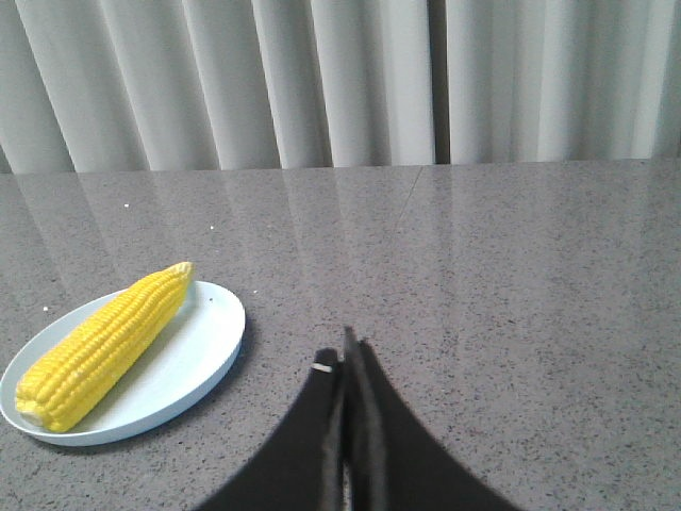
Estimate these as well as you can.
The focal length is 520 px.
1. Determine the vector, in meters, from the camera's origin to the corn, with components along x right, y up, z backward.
(-0.180, -0.091, -0.363)
